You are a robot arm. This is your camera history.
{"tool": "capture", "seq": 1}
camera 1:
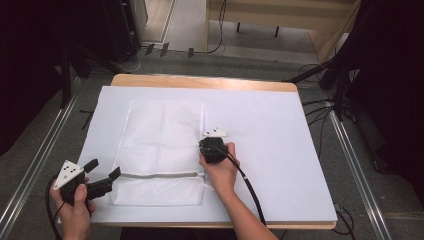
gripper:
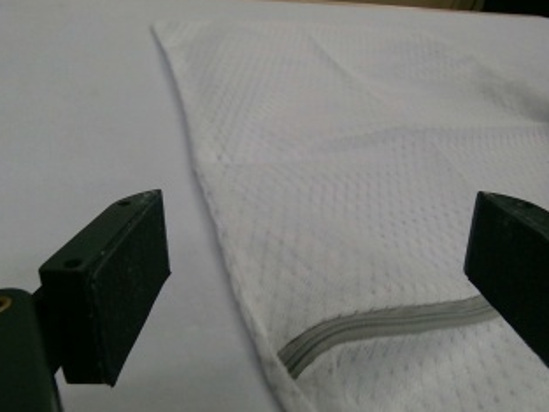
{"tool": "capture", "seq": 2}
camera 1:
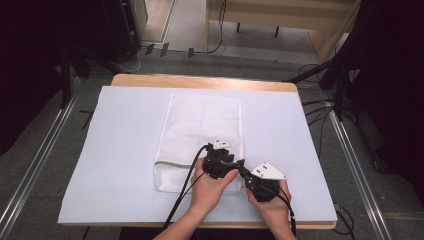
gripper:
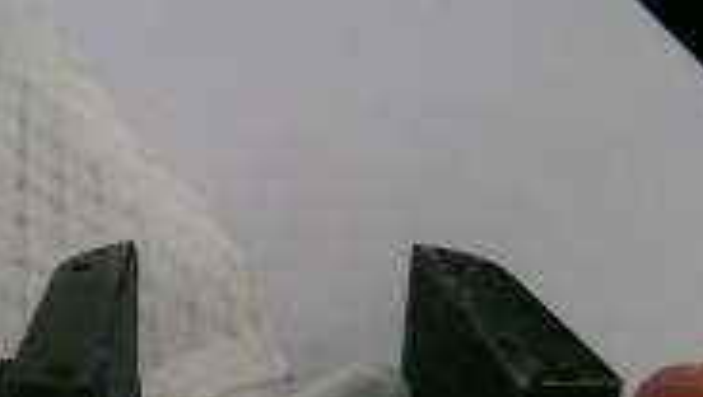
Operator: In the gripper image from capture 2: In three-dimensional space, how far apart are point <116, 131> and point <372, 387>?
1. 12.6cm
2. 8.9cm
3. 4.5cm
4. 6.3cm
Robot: 2.
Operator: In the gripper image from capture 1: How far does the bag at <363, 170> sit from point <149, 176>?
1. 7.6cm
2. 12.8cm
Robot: 2.
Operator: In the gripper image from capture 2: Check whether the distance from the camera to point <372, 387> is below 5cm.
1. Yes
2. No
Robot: 2.
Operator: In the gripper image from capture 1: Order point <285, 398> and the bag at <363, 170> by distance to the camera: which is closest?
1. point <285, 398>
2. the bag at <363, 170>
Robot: 1.
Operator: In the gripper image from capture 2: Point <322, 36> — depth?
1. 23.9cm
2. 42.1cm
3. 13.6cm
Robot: 1.
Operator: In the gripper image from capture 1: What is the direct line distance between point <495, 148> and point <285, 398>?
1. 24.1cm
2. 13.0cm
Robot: 1.
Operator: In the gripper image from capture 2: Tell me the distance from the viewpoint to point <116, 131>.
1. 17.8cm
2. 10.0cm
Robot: 1.
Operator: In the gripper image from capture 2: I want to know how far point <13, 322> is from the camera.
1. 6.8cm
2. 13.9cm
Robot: 2.
